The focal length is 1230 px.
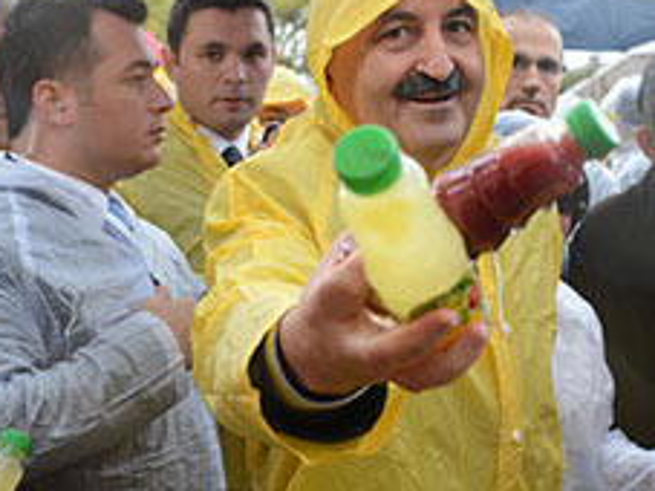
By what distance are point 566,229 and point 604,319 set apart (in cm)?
97

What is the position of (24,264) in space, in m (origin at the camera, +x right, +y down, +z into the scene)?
(-0.73, 0.05, 2.99)

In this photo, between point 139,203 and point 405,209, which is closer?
point 405,209

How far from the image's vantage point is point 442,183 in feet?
5.31

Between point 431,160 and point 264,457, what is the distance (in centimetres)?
77

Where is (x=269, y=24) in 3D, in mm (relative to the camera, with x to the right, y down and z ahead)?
(-234, -902, 5038)

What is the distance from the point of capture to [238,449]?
3825 mm

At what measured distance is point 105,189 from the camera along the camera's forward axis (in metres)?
3.39

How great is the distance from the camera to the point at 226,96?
15.8 ft

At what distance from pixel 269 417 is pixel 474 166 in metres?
0.58

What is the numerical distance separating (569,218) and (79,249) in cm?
266

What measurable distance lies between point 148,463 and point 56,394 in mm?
340

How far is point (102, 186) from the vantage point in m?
3.37

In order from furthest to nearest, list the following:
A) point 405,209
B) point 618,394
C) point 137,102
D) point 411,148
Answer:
point 618,394 > point 137,102 > point 411,148 > point 405,209

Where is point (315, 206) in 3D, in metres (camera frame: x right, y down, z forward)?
(-0.02, -0.08, 2.53)

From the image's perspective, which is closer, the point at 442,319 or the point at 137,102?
the point at 442,319

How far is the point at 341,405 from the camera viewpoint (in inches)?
75.2

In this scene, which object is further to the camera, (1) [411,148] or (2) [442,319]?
(1) [411,148]

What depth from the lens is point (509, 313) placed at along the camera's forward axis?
2.77 metres

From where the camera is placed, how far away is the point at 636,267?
173 inches

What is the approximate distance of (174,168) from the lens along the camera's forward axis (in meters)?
4.80

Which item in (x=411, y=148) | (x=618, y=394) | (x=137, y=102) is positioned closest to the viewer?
(x=411, y=148)

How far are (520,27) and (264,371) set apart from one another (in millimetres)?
4376
